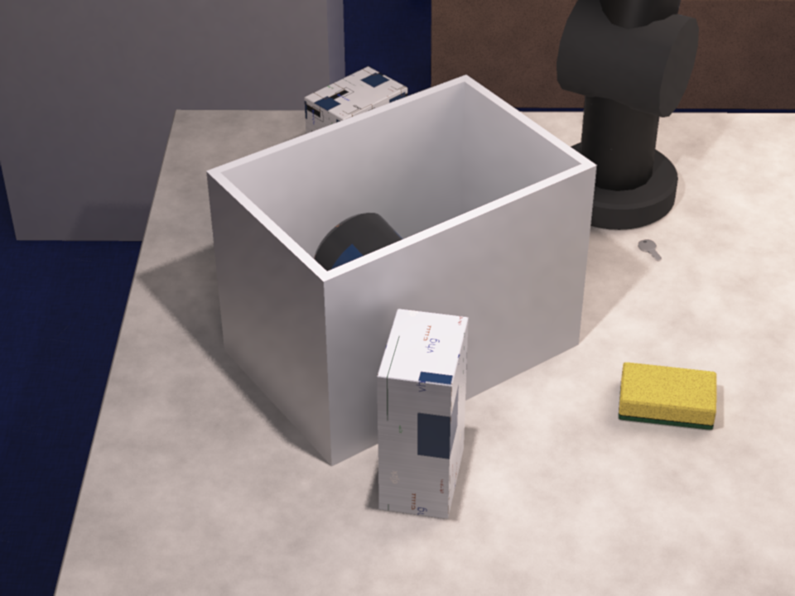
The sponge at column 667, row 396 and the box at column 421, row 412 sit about 0.29 m from each other.
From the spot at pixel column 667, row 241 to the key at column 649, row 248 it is 0.03 m.
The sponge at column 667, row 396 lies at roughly 1.40 m from the camera.
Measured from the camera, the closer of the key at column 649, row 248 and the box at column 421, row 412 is the box.
